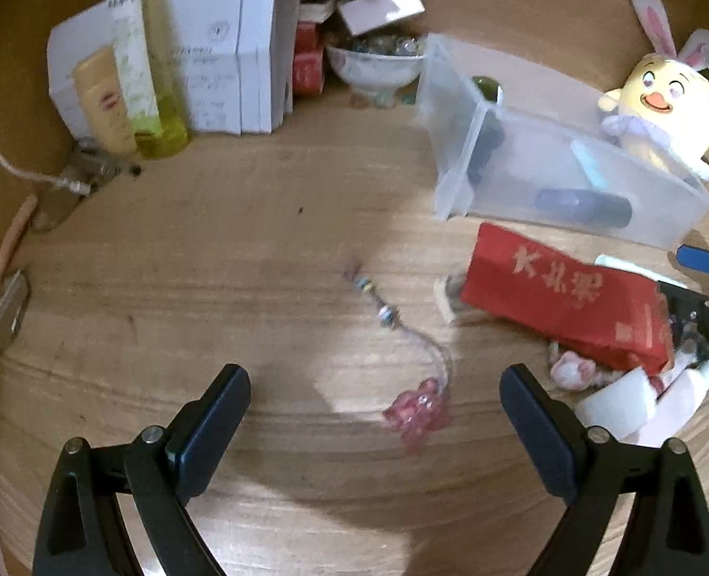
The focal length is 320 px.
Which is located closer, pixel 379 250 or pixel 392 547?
pixel 392 547

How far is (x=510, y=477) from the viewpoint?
0.105 m

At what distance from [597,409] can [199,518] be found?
0.543ft

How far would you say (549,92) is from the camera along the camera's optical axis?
0.748 feet

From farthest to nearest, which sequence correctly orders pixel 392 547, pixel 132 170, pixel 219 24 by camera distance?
pixel 132 170 > pixel 219 24 > pixel 392 547

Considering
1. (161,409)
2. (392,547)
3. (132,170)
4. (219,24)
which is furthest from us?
(132,170)

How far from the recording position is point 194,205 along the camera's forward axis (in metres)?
0.182

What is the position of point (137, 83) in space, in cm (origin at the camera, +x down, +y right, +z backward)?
(-14.3, -16.0, -15.4)

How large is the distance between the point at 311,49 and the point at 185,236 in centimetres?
18.7

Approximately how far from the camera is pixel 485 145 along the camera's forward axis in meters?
0.138

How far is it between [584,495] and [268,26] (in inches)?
10.21

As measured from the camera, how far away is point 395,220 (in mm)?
182

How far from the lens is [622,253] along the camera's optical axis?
0.600 feet

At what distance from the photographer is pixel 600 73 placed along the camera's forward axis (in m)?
0.267

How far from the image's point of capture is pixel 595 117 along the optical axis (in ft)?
0.776

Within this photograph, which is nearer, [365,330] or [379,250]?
[365,330]

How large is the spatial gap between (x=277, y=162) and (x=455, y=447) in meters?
0.203

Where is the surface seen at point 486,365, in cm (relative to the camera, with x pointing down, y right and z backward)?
(3.6, 6.0, -13.4)

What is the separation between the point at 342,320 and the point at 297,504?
3.24 inches

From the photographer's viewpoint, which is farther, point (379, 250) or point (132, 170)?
point (132, 170)

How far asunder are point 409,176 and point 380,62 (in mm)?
119

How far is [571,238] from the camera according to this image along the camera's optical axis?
0.607 ft

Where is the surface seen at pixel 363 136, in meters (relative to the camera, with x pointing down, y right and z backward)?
(-0.118, 0.006, -0.231)
